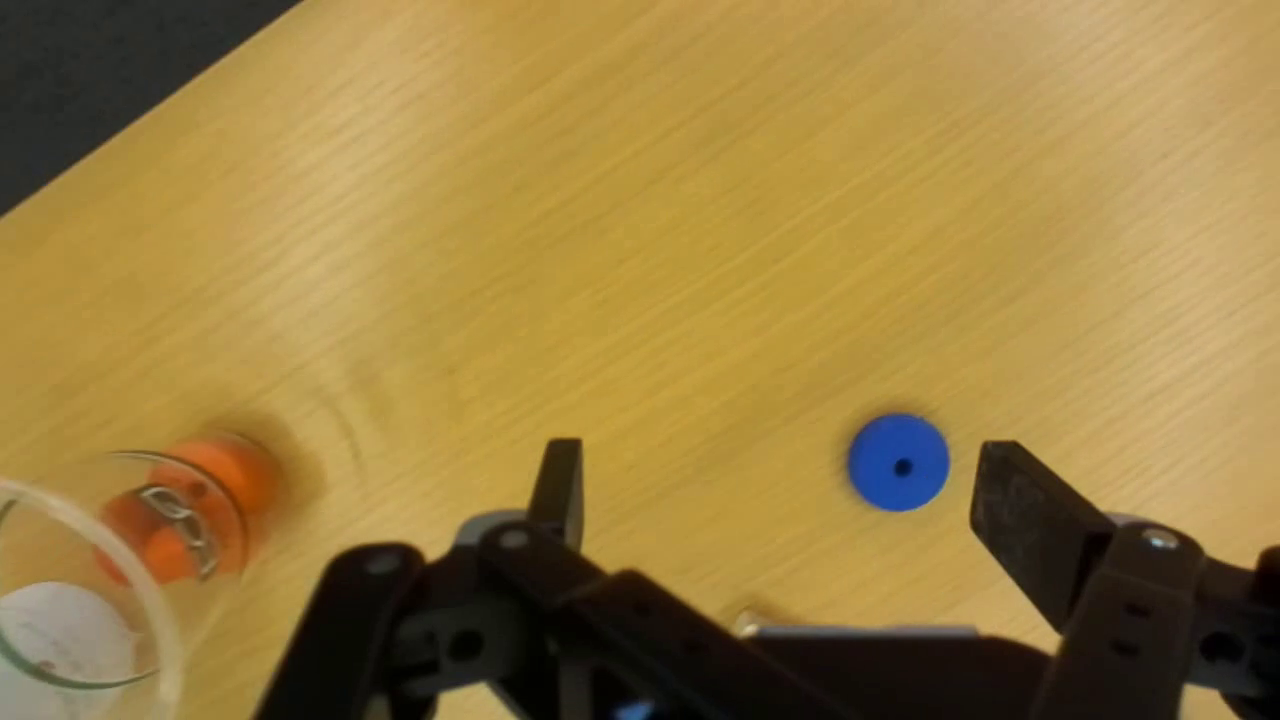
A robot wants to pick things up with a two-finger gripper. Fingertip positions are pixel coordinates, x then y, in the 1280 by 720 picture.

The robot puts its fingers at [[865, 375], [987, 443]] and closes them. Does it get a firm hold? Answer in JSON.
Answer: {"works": false, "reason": "slips"}

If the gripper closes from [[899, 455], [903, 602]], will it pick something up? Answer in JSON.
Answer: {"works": false, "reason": "finger_hits_object"}

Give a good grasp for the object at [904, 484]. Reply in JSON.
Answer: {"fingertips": [[840, 511], [949, 403]]}

